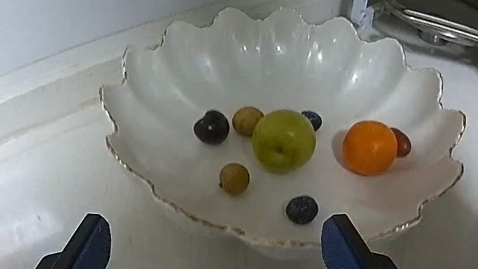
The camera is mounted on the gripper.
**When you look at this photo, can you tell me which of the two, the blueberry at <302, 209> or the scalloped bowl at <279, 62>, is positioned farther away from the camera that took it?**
The scalloped bowl is further away.

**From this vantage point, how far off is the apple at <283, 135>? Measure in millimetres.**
That's 255 millimetres.

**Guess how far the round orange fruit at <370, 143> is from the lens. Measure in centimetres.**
Its depth is about 25.7 centimetres.

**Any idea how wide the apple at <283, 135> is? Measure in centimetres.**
I'd say 4.7 centimetres.

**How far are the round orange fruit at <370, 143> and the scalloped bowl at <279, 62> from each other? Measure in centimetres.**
About 14.6 centimetres.

